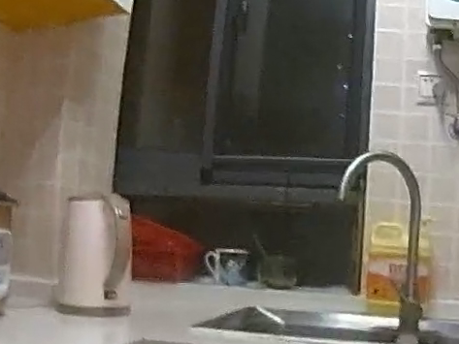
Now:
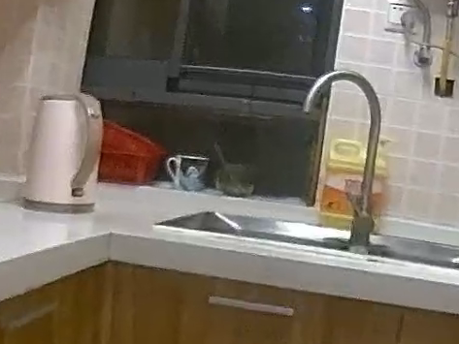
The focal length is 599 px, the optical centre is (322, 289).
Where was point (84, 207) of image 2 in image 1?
[119, 310]
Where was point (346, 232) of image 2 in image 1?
[395, 319]
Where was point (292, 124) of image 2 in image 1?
[330, 210]
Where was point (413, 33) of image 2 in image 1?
[446, 104]
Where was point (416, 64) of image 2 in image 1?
[452, 137]
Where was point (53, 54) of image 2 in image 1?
[82, 151]
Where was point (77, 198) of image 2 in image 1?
[110, 301]
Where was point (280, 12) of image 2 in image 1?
[312, 93]
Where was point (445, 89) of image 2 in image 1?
out of view
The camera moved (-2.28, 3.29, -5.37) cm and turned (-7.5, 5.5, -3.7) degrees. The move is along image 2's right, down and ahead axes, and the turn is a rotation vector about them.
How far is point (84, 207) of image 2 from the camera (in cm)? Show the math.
In image 1: (119, 310)
Lens distortion: too large to triangulate
Depth ~ 117.0 cm
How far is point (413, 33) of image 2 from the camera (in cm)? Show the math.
In image 1: (446, 104)
Lens distortion: too large to triangulate
Depth ~ 144.1 cm
